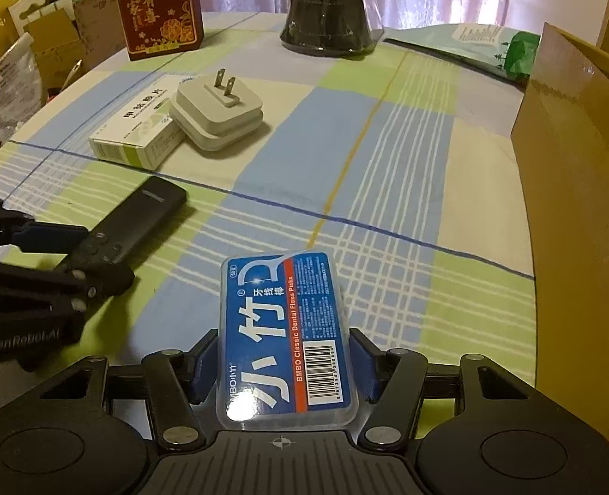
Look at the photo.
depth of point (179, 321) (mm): 172
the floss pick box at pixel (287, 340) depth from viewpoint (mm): 123
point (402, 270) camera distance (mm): 195
